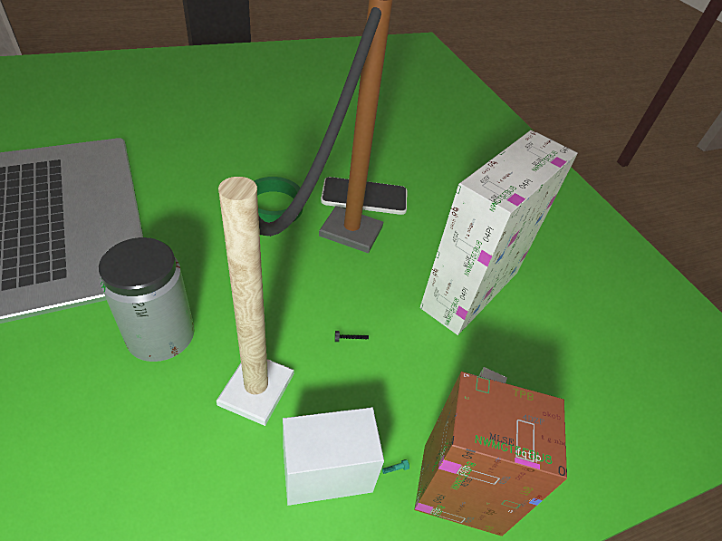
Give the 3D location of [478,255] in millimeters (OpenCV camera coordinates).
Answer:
(133, -17, 566)

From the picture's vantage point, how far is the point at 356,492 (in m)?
0.509

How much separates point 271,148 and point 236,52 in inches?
14.99

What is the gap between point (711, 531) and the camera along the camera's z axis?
1409 mm

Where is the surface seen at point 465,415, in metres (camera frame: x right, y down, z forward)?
(0.086, 0.119, 0.412)

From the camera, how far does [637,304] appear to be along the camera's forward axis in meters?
0.741

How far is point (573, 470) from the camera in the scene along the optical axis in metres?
0.558

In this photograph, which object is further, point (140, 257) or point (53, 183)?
point (53, 183)

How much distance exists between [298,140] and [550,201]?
0.486 m

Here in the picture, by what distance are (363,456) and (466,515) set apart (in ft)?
0.410

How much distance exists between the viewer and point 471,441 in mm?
397

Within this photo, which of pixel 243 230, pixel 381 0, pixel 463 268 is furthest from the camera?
pixel 463 268

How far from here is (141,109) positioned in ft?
3.095

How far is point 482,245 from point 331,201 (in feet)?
1.066

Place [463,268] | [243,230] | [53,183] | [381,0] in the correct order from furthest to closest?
1. [53,183]
2. [463,268]
3. [381,0]
4. [243,230]

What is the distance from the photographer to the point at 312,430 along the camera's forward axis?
0.467m

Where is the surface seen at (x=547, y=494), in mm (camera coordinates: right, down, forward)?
(154, 185, 413)

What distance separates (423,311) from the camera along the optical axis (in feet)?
2.258

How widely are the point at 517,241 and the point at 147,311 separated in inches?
17.13

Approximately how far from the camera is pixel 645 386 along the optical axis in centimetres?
64.4

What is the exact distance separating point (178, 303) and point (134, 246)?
7.5 centimetres

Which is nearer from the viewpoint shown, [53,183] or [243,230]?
[243,230]

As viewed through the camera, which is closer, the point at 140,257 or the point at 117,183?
the point at 140,257
